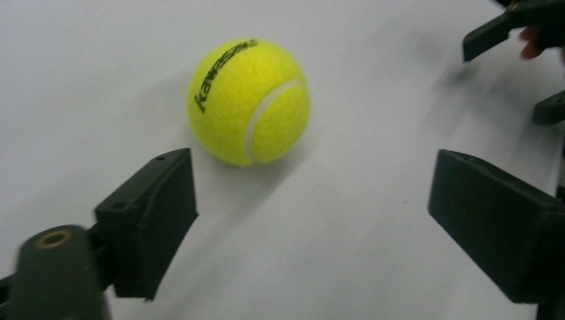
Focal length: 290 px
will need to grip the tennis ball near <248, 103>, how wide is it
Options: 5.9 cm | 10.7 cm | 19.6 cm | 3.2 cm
5.9 cm
